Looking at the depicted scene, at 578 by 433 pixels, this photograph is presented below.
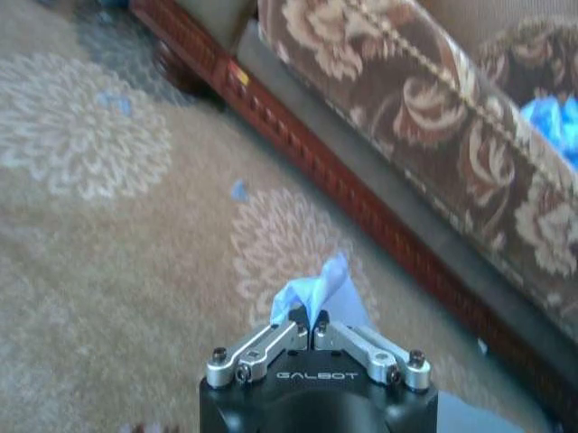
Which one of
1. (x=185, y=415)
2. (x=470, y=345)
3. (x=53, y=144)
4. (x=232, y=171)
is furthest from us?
(x=470, y=345)

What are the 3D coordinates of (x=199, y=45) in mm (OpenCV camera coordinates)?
(-236, -327, 730)

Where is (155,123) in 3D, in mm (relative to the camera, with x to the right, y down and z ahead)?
(-331, -175, 702)

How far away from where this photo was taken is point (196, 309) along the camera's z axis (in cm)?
52.7

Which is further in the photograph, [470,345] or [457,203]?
[470,345]

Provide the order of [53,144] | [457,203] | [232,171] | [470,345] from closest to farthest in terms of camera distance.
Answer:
[53,144]
[457,203]
[232,171]
[470,345]

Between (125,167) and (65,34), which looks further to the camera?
(65,34)

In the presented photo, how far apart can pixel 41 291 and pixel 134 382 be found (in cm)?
15.9

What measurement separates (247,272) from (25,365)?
0.36 metres

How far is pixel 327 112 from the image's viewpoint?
72.9cm

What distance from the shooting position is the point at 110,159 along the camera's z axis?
578mm

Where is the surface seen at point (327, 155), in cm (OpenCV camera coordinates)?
(8.9, -12.8, 78.0)

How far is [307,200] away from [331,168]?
0.15 m

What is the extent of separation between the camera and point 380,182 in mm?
776

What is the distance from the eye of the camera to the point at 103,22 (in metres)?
0.79

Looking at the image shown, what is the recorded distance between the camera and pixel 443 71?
1.965 feet

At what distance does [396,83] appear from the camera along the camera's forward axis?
606 millimetres

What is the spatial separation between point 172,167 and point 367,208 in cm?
50.1

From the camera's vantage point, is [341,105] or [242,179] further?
[242,179]

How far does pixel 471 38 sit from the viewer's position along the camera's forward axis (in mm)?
1278

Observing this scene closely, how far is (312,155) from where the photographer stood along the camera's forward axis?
2.563 feet

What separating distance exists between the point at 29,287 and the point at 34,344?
0.06 meters

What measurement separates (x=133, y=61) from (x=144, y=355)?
1.989 feet
